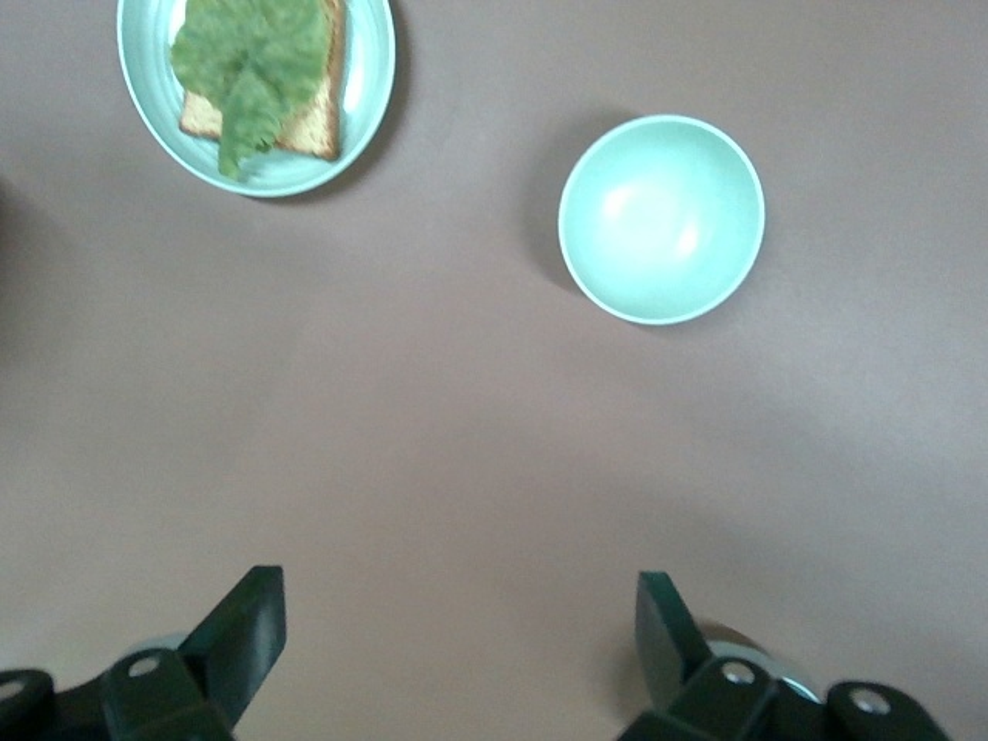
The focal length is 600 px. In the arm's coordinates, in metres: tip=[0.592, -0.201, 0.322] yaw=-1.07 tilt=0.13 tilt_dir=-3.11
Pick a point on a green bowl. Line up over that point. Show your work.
Green bowl: pixel (659, 219)
Where the gripper would land: (509, 371)
Gap right in the picture ≈ 0.113 m
Gap up in the picture ≈ 0.115 m
Picture right, in the arm's axes = (cos(yaw), sin(yaw)) = (cos(-1.07), sin(-1.07)) = (0.480, -0.877)
Picture up, in the arm's axes = (-sin(yaw), cos(yaw)) = (0.877, 0.480)
Move = gap right × picture right + gap up × picture up = 0.113 × (0.480, -0.877) + 0.115 × (0.877, 0.480) = (0.155, -0.044) m
Goal = tip + move = (0.592, -0.201) + (0.155, -0.044) = (0.747, -0.245) m
Length of the move = √(0.155² + (-0.044)²) = 0.161 m
Already lined up (within 0.02 m)? 0.161 ≥ 0.02, so no
